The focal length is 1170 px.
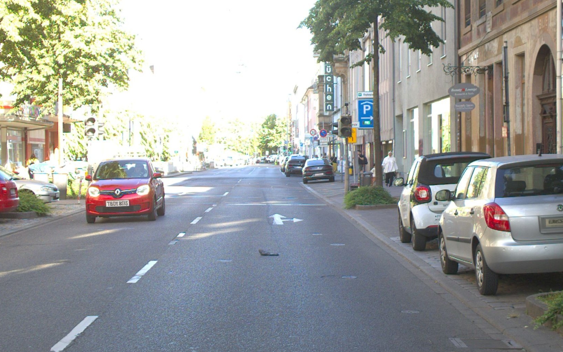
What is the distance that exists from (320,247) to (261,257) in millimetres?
2075

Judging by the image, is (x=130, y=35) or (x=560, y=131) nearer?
(x=560, y=131)

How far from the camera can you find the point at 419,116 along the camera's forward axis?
51068 millimetres

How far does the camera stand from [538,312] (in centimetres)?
1114

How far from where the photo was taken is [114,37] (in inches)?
2130

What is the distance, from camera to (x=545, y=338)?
9907 mm

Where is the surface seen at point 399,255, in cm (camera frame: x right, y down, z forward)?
(183, 123, 1819)

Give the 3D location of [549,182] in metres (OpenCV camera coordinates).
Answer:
(2.87, 0.07, 12.58)

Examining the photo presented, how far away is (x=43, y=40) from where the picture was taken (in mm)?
34057

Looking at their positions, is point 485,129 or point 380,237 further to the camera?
point 485,129

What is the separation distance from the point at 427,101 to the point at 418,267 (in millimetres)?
32021

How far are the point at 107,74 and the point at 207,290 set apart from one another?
1337 inches

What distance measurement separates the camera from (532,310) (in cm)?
1168

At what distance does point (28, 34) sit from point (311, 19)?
9930 millimetres

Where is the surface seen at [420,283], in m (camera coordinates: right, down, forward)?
(1.72, 1.32, 14.55)

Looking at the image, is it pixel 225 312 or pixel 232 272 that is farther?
pixel 232 272

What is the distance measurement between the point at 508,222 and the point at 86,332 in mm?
4694

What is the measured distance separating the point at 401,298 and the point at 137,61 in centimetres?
4357

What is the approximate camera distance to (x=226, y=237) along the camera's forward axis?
21.6 metres

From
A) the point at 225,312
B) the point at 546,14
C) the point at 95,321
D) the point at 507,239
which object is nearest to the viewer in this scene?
the point at 95,321

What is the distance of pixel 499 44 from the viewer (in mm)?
32965

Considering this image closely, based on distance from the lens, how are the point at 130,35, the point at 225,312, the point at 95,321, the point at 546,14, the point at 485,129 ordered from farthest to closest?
the point at 130,35, the point at 485,129, the point at 546,14, the point at 225,312, the point at 95,321

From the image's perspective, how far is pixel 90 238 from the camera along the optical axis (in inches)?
867
